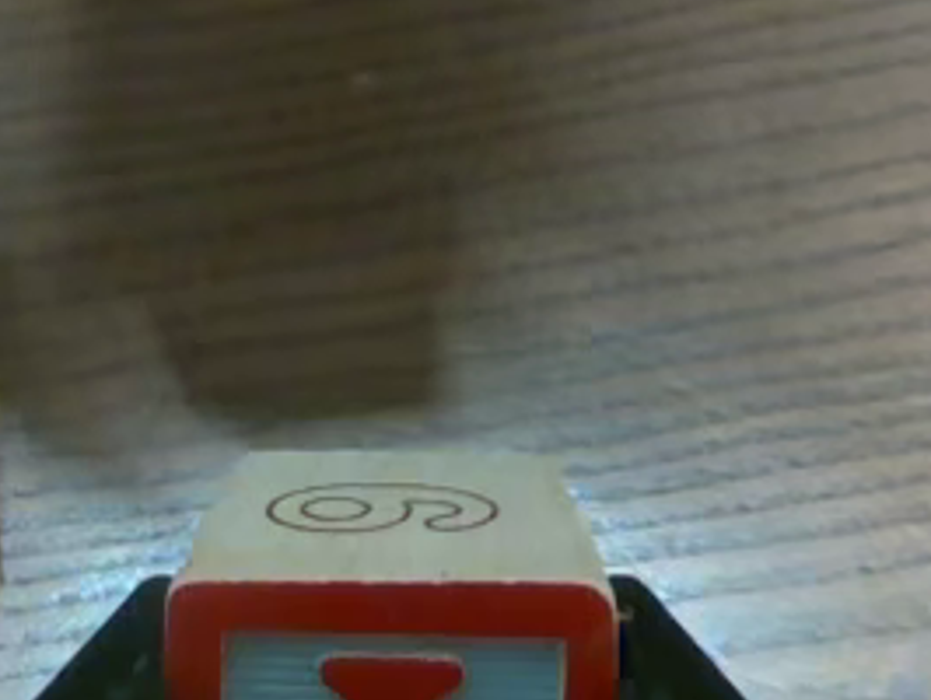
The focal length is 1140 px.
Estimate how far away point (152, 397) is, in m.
0.14
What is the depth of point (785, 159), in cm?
13.5
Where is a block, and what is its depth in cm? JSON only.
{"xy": [386, 607], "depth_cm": 7.4}
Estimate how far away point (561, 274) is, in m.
0.14
